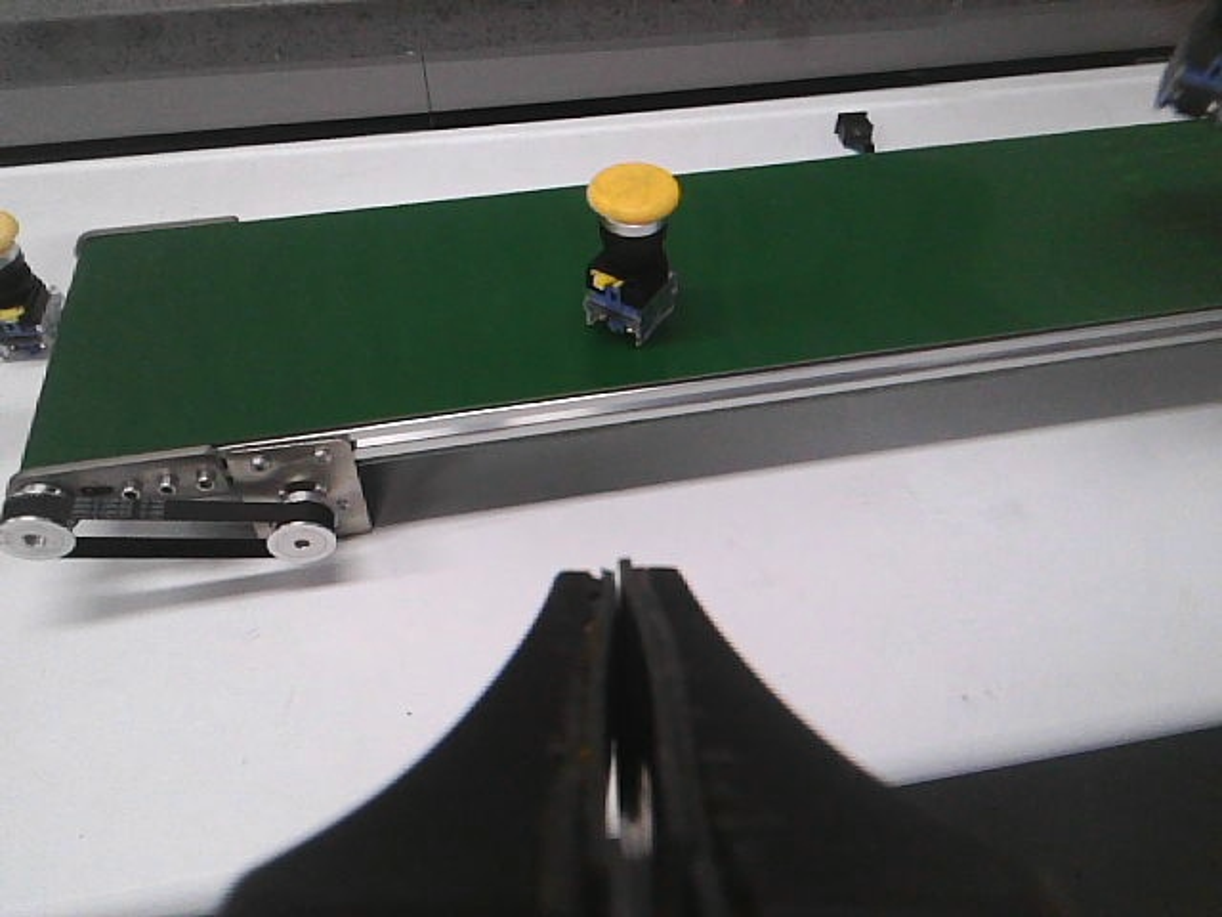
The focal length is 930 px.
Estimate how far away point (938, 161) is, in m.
0.515
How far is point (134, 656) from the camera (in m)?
0.394
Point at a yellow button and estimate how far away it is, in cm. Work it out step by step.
Position in the image: (631, 191)
Edges: (587, 193), (678, 193)
Span in the image = 678 - 587 = 91 px
Physical span: about 3.7 cm
Distance = focal length * physical span / span in the image = 930 * 3.7 / 91 = 37.8 cm
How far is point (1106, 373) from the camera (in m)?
0.507
